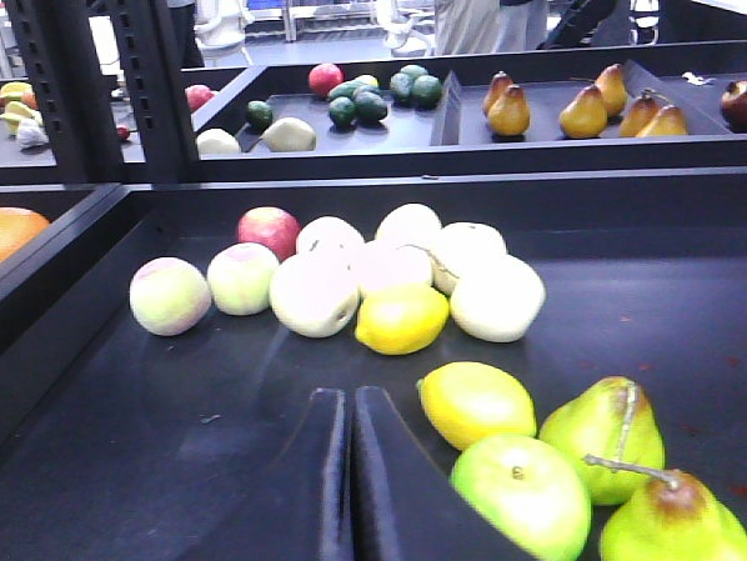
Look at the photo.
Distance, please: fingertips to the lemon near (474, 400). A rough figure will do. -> Around 13 inches.
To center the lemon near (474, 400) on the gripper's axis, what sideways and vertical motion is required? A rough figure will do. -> 4 inches right, then 6 inches down.
